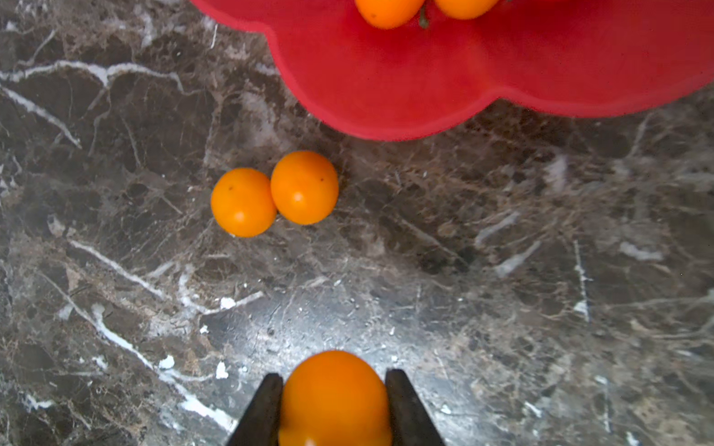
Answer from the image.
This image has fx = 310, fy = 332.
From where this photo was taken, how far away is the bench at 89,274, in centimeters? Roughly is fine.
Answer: about 19 cm
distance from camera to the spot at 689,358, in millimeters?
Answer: about 144 mm
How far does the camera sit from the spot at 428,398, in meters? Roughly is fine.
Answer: about 0.16 m
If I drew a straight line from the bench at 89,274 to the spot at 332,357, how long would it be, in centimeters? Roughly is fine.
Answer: about 20 cm
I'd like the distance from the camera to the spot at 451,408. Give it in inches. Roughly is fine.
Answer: about 6 in
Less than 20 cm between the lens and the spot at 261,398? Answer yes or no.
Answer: yes
